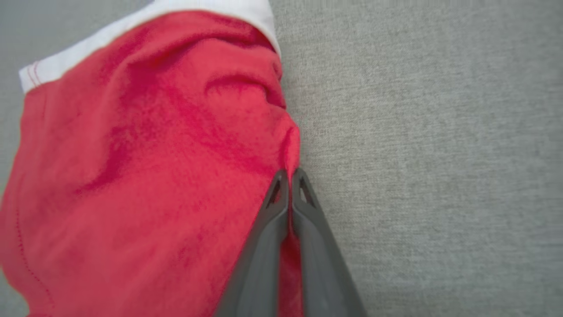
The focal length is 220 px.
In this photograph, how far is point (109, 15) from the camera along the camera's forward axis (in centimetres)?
20.1

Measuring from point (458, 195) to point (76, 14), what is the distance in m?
0.374

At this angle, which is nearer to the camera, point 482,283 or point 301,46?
point 482,283

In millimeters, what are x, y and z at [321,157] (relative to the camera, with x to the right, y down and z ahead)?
(22, 0, 116)

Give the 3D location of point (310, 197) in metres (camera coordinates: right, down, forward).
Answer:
(0.012, 0.016, 0.084)

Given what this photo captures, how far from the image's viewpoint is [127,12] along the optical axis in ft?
0.635

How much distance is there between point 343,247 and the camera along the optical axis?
4.07 inches

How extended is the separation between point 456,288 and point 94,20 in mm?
345

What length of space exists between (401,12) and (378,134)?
0.269 feet

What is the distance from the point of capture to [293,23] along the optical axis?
144mm

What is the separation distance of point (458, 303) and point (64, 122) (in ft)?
0.696

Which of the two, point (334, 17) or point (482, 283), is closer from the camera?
point (482, 283)

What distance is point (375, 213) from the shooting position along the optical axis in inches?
4.09

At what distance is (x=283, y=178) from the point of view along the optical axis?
93 millimetres

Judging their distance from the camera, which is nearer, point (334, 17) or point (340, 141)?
point (340, 141)

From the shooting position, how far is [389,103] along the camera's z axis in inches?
4.57

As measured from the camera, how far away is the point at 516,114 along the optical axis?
102 millimetres
